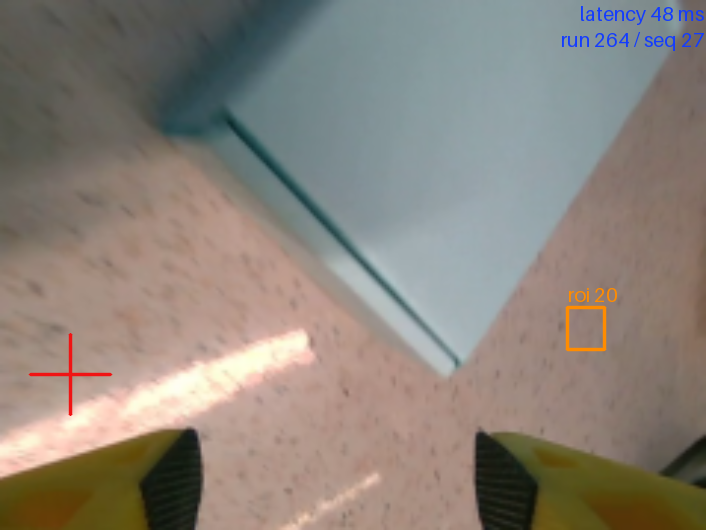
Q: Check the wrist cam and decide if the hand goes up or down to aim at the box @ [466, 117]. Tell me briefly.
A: It's up.
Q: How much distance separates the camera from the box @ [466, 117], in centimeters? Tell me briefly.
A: About 14.1 cm.
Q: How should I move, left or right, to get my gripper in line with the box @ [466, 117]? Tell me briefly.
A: Right, judging by the image.
